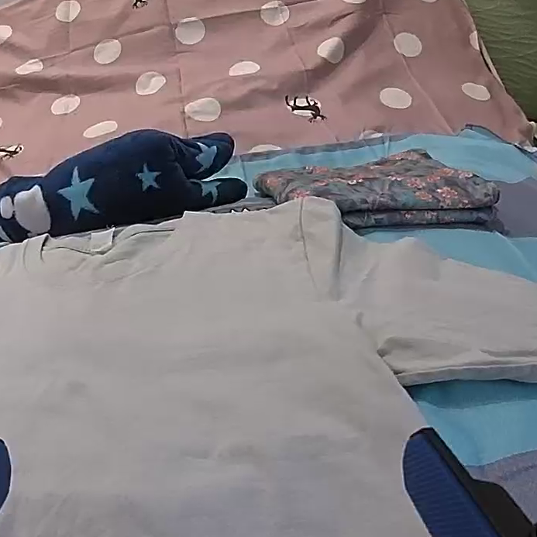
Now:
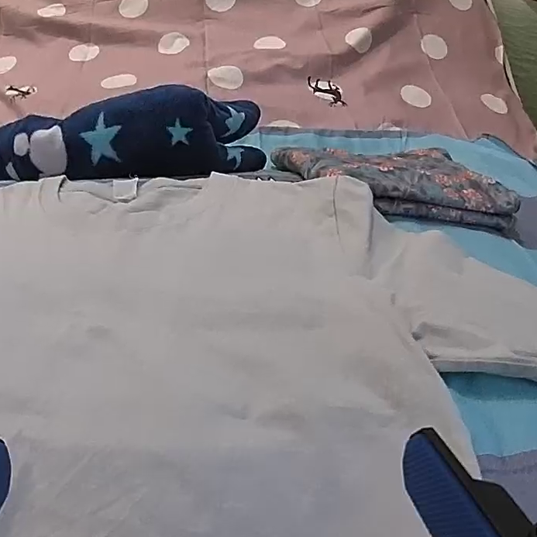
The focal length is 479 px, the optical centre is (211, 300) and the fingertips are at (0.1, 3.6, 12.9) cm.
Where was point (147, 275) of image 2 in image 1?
[120, 325]
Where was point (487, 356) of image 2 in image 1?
[459, 363]
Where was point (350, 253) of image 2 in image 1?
[318, 275]
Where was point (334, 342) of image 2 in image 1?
[296, 373]
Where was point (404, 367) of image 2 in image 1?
[367, 389]
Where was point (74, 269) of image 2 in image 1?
[53, 327]
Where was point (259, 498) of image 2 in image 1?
[219, 536]
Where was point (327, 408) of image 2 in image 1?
[287, 440]
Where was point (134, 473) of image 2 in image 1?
[100, 519]
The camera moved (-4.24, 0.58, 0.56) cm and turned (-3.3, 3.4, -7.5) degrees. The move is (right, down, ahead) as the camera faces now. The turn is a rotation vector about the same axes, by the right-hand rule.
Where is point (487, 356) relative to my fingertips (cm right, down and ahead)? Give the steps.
In image 1: (459, 363)
Lens distortion: too large to triangulate
Estimated depth ≈ 24.8 cm
Right of the camera ≈ 16.3 cm
Down from the camera ≈ 3.3 cm
From the fingertips = (right, down, depth) - fingertips = (16.3, 3.3, 24.8) - (0.1, 3.6, 12.9) = (16.2, -0.3, 11.9) cm
Between the fingers? no
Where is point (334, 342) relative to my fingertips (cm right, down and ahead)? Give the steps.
In image 1: (296, 373)
Lens distortion: small
Corrected for the turn = (296, 373) rotated by (3.3, -3.4, 7.5) degrees = (258, 353)
Parallax in x = 258 - 334 = -76 px
Pixels from centre = 258 - 211 = 47 px
Depth = (focal length × move right - pixels from centre × move ahead) / parallax = (479 × (-4.24) - 47 × 0.56) / (-76) = (-2030.96 - 26.32) / (-76) = -2057.28 / (-76) = 27.1 cm
Right of the camera ≈ 7.2 cm
Down from the camera ≈ 2.5 cm
From the fingertips = (right, down, depth) - fingertips = (7.2, 2.5, 27.1) - (0.1, 3.6, 12.9) = (7.1, -1.1, 14.2) cm
Between the fingers? no
